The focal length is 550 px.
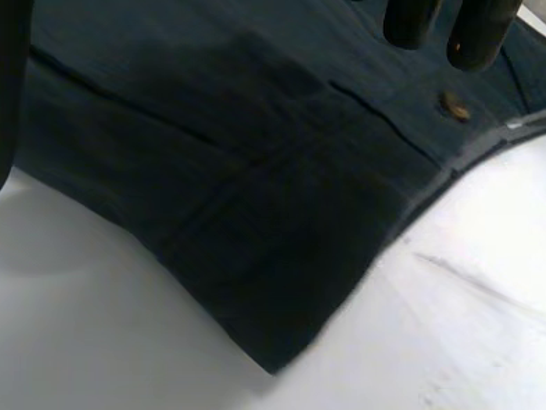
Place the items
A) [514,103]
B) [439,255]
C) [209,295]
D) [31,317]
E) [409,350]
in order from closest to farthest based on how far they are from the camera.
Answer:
[31,317]
[209,295]
[409,350]
[439,255]
[514,103]

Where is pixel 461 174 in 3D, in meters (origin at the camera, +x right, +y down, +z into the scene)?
(0.087, -0.014, 0.254)

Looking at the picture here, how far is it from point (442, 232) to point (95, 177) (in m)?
0.14

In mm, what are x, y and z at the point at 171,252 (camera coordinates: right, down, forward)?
(-27, 12, 145)

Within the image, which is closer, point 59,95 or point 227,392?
point 227,392

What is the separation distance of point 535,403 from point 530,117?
19.9cm

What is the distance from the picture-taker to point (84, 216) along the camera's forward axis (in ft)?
0.46

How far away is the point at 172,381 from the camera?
12.6cm

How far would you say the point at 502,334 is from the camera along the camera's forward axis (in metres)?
0.20

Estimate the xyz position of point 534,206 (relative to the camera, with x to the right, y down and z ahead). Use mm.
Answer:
(129, 0, 274)

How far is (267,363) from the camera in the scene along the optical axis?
139mm

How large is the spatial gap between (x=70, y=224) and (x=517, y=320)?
0.529 feet

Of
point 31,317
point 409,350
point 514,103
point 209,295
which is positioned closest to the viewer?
point 31,317

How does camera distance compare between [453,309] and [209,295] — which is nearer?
[209,295]

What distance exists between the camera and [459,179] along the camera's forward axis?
0.825ft

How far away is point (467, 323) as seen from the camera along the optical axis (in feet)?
0.63

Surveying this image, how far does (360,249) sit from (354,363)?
3.9 cm

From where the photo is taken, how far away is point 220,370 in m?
0.13

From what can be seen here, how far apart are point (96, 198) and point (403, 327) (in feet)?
0.33

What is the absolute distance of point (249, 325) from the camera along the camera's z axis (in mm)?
143

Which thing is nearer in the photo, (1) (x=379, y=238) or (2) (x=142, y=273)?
(2) (x=142, y=273)

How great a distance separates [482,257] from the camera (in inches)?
8.71

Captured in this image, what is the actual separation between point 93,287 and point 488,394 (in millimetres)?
123
